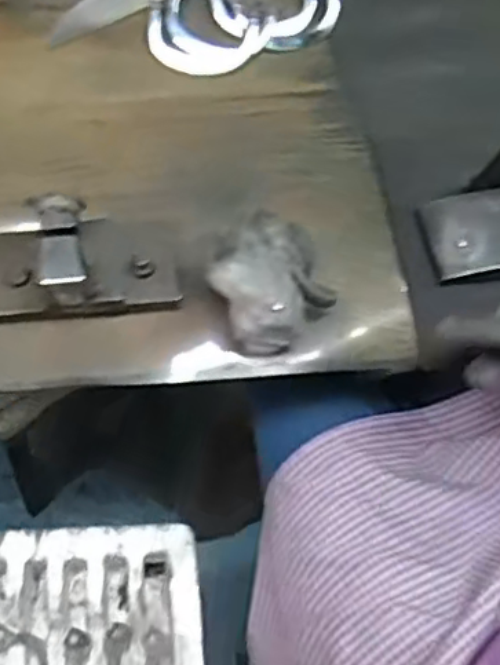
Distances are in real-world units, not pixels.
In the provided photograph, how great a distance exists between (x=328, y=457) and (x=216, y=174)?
22.9cm

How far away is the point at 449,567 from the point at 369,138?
1.013 ft

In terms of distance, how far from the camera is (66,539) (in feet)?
2.321

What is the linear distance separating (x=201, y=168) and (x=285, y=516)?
264mm

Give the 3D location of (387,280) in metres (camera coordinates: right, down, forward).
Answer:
(0.097, -0.042, 0.578)

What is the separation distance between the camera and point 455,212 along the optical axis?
22.11 inches

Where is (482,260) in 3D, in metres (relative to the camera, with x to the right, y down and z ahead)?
(0.158, -0.053, 0.557)

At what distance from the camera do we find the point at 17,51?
60.6cm

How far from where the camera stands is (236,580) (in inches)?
52.85

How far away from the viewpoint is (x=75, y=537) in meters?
0.710

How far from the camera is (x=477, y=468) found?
615mm

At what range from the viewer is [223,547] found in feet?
4.329

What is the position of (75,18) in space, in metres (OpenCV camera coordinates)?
(-0.153, -0.276, 0.633)

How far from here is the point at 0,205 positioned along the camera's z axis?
55.1 cm

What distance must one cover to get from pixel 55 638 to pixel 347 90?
527 millimetres

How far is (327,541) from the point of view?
1.958ft
